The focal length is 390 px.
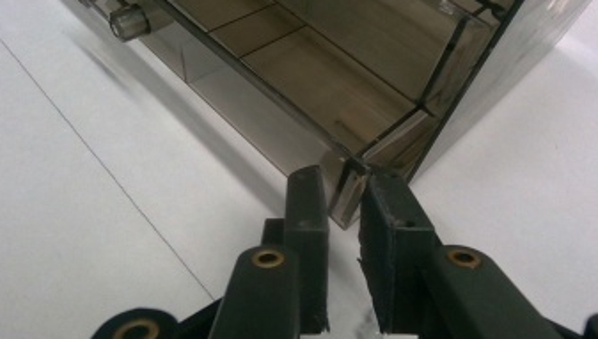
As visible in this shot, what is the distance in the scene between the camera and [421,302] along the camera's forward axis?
7.2 cm

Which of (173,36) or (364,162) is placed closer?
(364,162)

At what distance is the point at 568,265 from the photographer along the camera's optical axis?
127 millimetres

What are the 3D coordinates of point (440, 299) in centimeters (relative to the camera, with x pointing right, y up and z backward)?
(2.4, -2.1, -6.3)

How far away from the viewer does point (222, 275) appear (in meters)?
0.12

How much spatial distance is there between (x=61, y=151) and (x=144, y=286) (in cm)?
6.0

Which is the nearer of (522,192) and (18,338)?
(18,338)

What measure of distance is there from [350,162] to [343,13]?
0.05 meters

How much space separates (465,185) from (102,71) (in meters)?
0.15

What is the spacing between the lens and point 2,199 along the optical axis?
0.12 m

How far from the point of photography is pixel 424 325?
0.07m

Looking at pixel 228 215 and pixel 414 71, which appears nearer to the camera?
pixel 414 71

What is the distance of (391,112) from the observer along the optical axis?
15.5 cm

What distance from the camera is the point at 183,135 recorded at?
0.468 ft

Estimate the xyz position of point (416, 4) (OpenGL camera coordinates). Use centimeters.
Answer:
(2.8, 3.9, -9.1)

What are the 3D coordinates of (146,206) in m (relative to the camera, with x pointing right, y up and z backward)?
(-0.050, -0.012, -0.126)

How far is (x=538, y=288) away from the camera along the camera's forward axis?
121 mm

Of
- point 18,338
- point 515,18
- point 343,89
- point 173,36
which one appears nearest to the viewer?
point 515,18

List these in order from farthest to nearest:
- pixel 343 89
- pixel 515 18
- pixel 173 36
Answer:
pixel 343 89 → pixel 173 36 → pixel 515 18

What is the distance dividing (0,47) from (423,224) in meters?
0.18

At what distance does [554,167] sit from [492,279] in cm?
11.1

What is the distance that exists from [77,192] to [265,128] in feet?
0.22

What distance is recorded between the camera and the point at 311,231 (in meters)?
0.07
